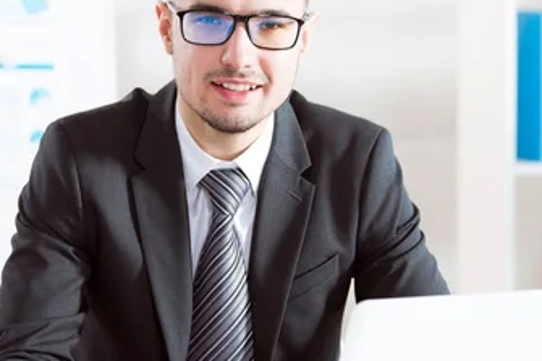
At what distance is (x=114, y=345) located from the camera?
197 cm

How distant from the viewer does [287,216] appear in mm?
1957

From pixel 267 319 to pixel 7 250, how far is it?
1.26m

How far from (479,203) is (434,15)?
1.71ft

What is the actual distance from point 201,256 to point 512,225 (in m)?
1.32

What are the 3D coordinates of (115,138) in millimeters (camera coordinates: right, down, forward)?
(-225, -61, 1995)

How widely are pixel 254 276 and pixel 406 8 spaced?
1.62 meters

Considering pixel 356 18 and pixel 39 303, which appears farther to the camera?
pixel 356 18

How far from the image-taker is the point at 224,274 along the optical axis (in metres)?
1.92

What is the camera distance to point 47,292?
1832 millimetres

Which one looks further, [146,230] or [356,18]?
[356,18]

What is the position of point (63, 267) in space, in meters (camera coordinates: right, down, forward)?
(-0.28, 0.12, 1.87)

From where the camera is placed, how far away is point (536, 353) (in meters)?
1.37

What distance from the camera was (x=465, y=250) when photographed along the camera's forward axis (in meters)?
3.21

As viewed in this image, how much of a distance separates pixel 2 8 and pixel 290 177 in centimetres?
125

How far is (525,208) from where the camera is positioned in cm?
352

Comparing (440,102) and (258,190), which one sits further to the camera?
(440,102)

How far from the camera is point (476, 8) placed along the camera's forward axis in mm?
3185

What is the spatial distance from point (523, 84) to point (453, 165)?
375mm

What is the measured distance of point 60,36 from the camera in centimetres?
303

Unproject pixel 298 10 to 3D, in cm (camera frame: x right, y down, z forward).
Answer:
(4, -23, 191)
